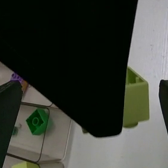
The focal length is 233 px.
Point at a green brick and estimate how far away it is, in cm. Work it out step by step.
Position in the image: (38, 120)
Opposite edges: (30, 130), (47, 113)
Span in pixels = √((47 − 30)² + (130 − 113)²) = 24 px
Actual span ≈ 4.0 cm
Depth = focal length × actual span / span in pixels = 233 × 4.0 / 24 = 38.8 cm
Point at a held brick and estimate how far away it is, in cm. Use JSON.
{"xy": [136, 98], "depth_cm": 10.5}
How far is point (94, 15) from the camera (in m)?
0.079
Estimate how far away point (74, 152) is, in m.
0.365
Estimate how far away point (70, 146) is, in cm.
37.3
